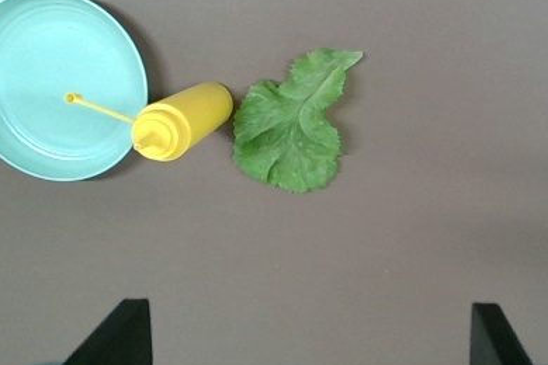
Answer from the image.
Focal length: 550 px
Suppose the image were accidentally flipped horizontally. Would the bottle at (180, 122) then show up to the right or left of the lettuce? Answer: right
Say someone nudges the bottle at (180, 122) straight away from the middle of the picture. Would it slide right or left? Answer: left
